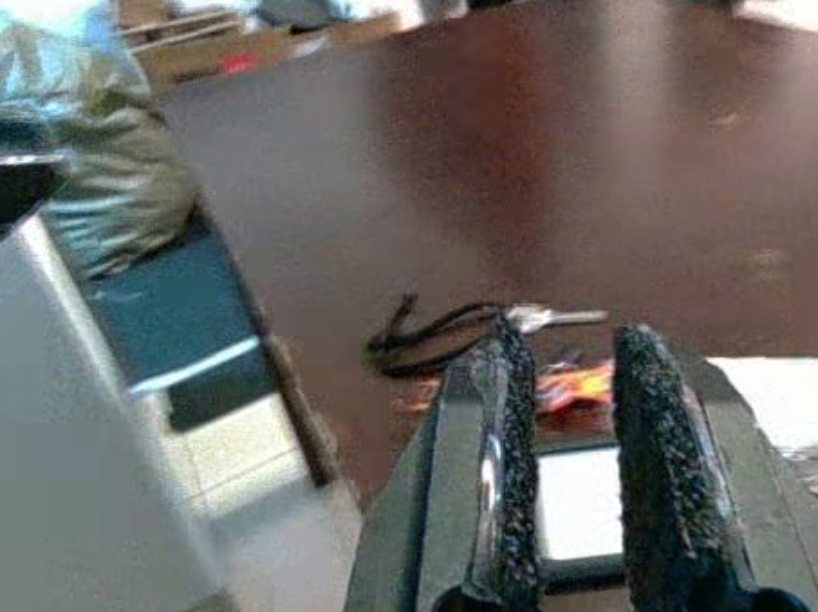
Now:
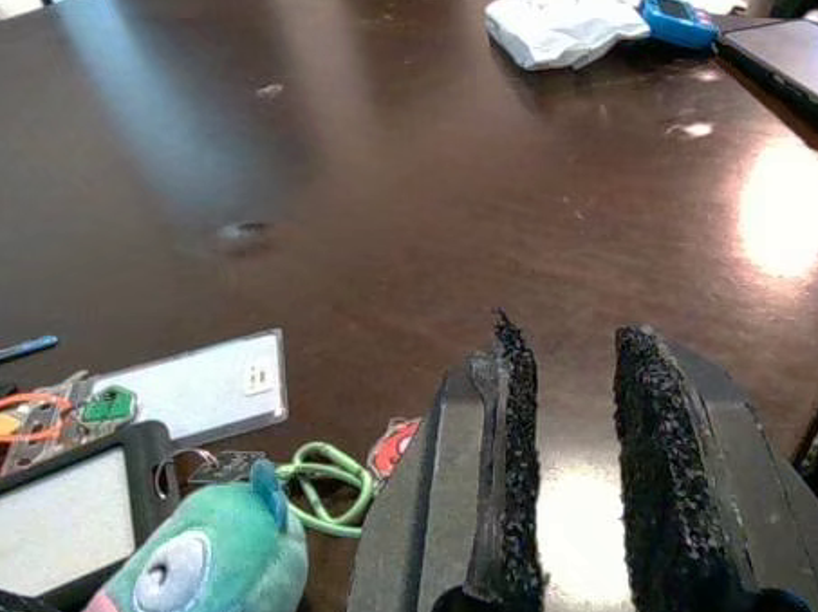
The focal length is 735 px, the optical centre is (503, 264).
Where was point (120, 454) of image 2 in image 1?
hidden
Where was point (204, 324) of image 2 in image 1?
[746, 334]
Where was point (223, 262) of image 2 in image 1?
[742, 278]
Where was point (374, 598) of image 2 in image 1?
on the gripper
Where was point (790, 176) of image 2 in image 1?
out of view
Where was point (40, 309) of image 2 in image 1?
[577, 286]
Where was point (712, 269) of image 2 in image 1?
out of view
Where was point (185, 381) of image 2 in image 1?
[748, 385]
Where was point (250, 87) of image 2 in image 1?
[706, 111]
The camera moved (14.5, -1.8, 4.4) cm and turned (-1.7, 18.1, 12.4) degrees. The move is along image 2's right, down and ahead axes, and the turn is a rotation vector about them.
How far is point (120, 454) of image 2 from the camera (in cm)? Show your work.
Same point in image 1: hidden, so can't triangulate
Depth ≈ 27.1 cm
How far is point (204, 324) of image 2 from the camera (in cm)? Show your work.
Same point in image 1: (746, 334)
Lens distortion: small
Without the rotation = (746, 334) rotated by (1.7, -18.1, -12.4) degrees = (513, 282)
Shift in x = 513 - 204 = 309 px
Pixels from centre = 513 - 503 = 10 px
Depth = (focal length × move right - pixels from centre × move ahead) / shift = (735 × 14.5 - 10 × 4.4) / 309 = (10657.5 - 44) / 309 = 10613.5 / 309 = 34.3 cm
